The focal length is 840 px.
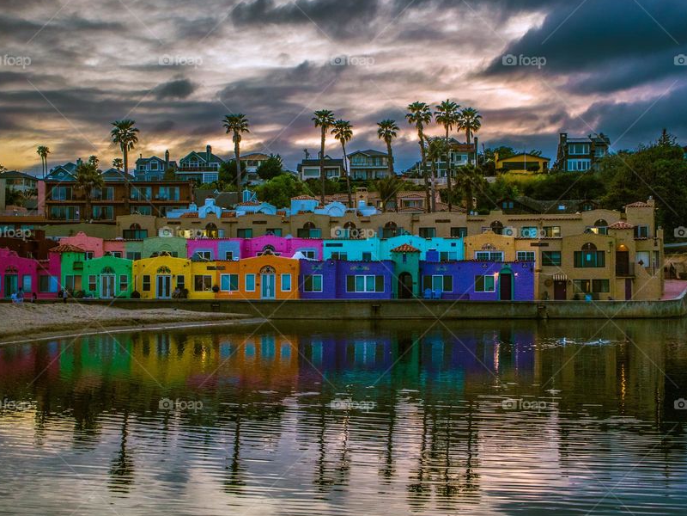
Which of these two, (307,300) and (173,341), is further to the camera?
(307,300)

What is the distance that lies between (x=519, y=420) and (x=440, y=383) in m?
8.98

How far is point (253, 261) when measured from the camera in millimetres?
76495

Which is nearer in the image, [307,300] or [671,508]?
[671,508]

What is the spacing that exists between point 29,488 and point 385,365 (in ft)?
82.9

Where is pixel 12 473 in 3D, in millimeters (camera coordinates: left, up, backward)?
(8395, -5456, -21187)

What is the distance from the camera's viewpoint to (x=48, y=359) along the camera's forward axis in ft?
146

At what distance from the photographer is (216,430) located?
2628cm

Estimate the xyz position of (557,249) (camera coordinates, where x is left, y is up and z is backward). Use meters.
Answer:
(-19.94, 0.76, -78.06)

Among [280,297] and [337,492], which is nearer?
[337,492]

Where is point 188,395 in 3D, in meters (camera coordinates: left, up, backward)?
(6.12, -5.41, -33.02)

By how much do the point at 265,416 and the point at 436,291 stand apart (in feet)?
159

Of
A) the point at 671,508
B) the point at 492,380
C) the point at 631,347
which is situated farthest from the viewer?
the point at 631,347

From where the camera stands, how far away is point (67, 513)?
18.0 metres

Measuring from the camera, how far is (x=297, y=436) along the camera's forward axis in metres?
25.6

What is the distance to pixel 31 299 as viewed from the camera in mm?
75338

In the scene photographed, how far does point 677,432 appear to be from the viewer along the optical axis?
26.4 metres

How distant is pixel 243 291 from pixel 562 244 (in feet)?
97.9

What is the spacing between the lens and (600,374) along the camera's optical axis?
39.8 meters

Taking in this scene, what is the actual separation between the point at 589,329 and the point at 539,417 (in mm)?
36614

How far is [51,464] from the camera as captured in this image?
72.3ft

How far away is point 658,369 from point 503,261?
34.1 m

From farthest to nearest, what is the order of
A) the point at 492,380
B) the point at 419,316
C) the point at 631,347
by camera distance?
the point at 419,316 > the point at 631,347 > the point at 492,380
